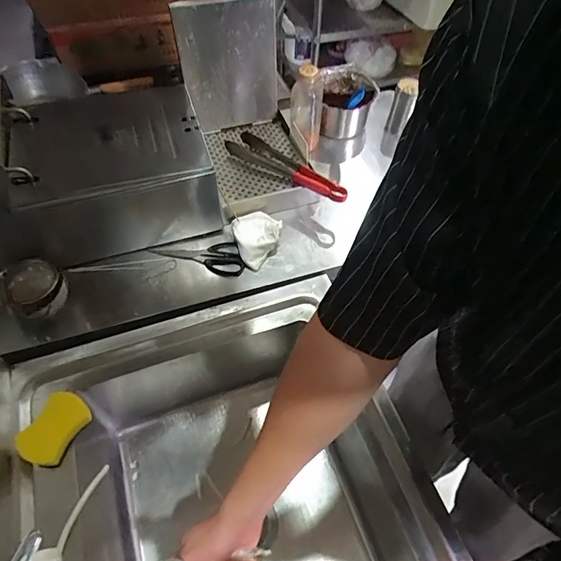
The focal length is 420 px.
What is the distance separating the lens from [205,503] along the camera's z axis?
0.799 meters

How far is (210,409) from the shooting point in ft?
2.900

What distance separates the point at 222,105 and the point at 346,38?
1464 millimetres

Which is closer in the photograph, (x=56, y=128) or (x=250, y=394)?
(x=56, y=128)

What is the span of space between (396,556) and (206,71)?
0.994 meters

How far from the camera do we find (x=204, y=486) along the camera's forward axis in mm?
813

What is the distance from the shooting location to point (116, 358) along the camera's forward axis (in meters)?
0.699

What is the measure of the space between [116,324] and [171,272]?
13.4 centimetres

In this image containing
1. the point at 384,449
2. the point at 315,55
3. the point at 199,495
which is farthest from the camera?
the point at 315,55

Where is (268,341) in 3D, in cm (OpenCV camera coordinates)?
(-2.1, 11.1, 75.9)

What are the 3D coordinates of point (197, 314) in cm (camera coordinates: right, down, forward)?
(-14.6, 6.0, 73.8)

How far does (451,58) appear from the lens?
0.869ft

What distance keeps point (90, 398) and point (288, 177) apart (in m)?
0.548

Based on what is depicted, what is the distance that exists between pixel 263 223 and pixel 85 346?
387 millimetres

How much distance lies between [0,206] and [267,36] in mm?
602

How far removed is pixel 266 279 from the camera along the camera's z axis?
2.548 feet

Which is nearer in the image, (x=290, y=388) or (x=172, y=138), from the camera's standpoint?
(x=290, y=388)

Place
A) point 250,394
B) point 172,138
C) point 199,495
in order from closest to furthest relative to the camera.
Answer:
point 172,138, point 199,495, point 250,394

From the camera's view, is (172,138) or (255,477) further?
(172,138)

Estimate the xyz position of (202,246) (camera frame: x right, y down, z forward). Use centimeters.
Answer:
(-15.0, -6.6, 81.3)

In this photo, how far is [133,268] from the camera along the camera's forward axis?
0.751 metres

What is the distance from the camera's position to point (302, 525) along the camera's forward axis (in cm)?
79.9

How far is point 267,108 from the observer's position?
99.2cm
